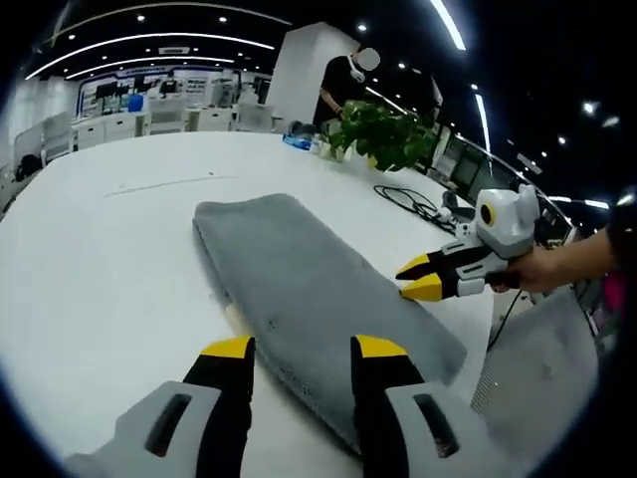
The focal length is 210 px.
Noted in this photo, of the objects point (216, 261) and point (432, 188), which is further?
point (432, 188)

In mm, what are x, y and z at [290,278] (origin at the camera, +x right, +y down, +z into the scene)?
(-22, 37, 216)

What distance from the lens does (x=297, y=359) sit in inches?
5.74

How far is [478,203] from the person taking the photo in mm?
197

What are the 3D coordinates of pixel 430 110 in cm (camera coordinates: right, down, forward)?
(105.4, -117.4, 137.8)

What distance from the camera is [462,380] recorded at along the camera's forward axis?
16.0 centimetres

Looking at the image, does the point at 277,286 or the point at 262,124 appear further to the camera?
the point at 262,124

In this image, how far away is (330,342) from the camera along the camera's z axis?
166mm

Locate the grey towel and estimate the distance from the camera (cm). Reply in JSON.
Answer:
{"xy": [309, 294], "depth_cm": 20.5}

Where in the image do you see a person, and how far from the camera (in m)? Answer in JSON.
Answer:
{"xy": [343, 85], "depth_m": 1.264}

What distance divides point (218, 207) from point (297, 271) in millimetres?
151

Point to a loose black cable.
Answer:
(408, 199)

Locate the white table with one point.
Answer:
[109, 259]

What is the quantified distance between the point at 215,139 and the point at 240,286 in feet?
2.39

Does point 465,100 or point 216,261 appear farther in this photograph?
point 465,100

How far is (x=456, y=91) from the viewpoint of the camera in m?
2.71

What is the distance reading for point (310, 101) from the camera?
8.519ft

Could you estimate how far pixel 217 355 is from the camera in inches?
3.07

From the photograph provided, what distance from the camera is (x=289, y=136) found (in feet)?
2.90

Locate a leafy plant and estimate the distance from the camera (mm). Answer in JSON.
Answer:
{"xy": [383, 134], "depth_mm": 582}

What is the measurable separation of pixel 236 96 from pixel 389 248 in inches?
140.67

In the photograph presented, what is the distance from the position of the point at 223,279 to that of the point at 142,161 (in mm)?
487
